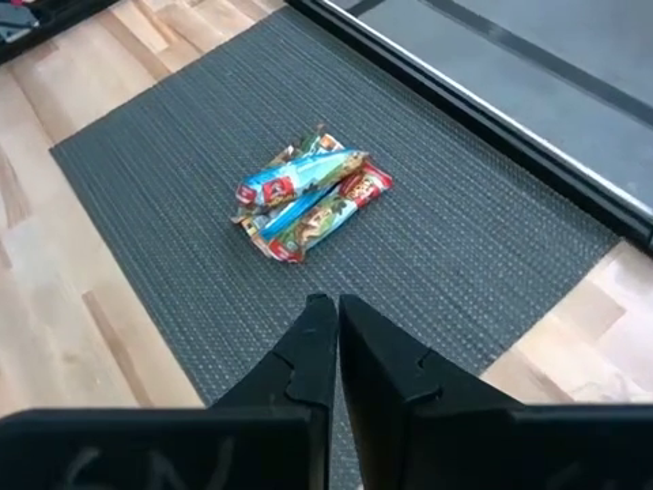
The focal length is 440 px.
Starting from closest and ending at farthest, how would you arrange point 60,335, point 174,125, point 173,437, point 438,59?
1. point 173,437
2. point 60,335
3. point 174,125
4. point 438,59

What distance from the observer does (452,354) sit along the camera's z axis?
1.164 feet

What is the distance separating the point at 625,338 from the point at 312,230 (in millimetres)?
259

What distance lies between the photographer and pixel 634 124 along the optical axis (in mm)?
1515

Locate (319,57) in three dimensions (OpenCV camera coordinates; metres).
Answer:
(-0.010, -0.226, 0.532)

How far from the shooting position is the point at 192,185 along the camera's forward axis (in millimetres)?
455

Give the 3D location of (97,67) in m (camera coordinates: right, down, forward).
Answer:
(-0.302, -0.234, 0.562)

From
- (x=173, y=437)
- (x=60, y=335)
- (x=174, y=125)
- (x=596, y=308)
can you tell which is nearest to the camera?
(x=173, y=437)

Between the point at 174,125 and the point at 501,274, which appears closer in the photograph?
the point at 501,274

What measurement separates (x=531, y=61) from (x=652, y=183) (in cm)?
62.2

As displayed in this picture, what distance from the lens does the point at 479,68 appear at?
5.550 ft

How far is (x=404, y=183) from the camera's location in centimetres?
43.5

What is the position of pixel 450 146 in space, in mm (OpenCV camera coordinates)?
(124, -99, 452)

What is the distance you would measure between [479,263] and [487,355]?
3.15 inches

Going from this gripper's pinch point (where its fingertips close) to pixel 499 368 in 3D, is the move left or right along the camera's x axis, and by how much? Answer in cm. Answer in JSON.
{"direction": "right", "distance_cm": 12.8}

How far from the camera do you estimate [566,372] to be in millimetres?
343

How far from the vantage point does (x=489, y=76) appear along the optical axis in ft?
5.474

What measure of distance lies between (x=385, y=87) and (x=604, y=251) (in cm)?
27.2

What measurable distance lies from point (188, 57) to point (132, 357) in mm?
382

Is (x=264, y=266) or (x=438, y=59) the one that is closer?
(x=264, y=266)

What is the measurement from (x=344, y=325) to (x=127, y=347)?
0.346 meters

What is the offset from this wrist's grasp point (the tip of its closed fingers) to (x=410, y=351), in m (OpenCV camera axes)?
(0.010, 0.000, -0.035)

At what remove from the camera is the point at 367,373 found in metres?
0.076

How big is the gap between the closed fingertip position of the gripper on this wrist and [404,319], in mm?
272

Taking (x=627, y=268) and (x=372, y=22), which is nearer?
(x=627, y=268)

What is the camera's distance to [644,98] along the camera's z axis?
5.148ft

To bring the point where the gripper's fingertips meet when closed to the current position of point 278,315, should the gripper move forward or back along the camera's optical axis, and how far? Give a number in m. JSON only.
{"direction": "forward", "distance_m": 0.272}
